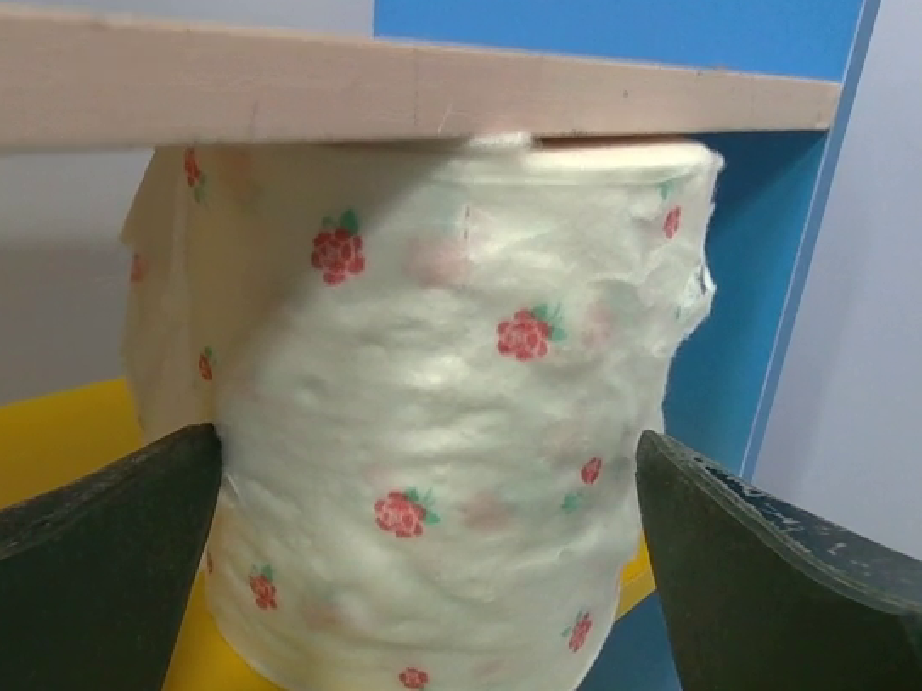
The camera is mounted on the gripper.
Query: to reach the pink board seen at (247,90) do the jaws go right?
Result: No
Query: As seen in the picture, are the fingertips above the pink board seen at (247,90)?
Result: No
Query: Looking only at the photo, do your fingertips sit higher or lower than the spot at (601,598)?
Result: Higher
